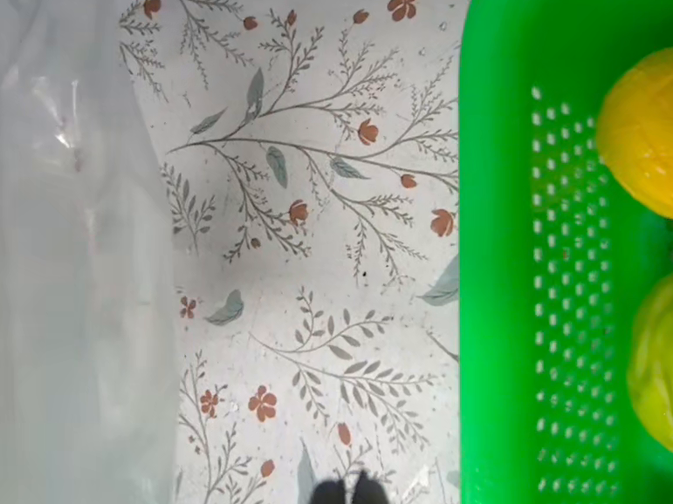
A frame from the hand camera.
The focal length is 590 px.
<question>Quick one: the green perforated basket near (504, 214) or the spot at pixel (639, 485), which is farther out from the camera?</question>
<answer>The farther one is the spot at pixel (639, 485).</answer>
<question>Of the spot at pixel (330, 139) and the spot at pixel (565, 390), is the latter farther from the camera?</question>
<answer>no</answer>
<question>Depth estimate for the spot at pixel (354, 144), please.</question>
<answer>About 28.4 cm.</answer>
